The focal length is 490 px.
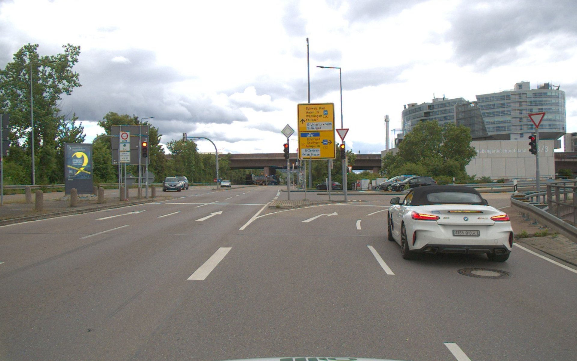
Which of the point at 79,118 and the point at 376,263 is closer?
the point at 376,263

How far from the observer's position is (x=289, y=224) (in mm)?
15015

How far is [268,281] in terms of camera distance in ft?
22.9

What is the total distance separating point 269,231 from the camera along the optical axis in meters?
12.7

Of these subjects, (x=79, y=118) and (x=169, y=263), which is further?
(x=79, y=118)

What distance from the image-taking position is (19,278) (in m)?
7.03

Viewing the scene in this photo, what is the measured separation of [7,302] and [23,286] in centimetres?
79

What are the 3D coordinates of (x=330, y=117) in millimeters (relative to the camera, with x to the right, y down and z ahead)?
(2248, -3489, 29417)

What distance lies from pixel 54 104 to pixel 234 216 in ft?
122

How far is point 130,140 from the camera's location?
27.9m

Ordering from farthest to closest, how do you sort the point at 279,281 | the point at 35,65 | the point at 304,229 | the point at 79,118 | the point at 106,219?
1. the point at 79,118
2. the point at 35,65
3. the point at 106,219
4. the point at 304,229
5. the point at 279,281

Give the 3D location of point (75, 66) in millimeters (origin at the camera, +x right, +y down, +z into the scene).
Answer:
(-21286, -10354, 47432)

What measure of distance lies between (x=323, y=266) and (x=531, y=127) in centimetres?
2004

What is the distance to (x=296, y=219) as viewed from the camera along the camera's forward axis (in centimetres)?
1661

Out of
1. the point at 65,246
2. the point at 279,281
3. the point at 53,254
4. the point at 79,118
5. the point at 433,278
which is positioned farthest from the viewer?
the point at 79,118

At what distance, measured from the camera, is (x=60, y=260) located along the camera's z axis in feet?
27.1

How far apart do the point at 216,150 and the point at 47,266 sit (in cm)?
5215

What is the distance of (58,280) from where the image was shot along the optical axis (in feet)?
22.6

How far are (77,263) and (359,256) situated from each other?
496 centimetres

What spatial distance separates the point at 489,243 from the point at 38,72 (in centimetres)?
4615

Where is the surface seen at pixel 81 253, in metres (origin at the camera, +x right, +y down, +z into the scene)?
(-4.00, 1.37, 9.17)

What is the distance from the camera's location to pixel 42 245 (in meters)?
10.1

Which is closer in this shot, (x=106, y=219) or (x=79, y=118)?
(x=106, y=219)
